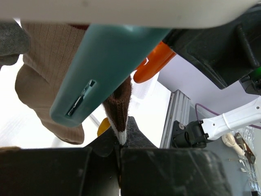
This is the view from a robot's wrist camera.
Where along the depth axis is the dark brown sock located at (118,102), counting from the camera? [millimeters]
71
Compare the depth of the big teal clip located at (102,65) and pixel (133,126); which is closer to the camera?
big teal clip located at (102,65)
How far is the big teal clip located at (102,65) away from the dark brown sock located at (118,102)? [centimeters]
1.9
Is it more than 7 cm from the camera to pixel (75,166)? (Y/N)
N
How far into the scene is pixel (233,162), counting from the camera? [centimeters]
76.8
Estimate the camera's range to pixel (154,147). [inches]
2.9
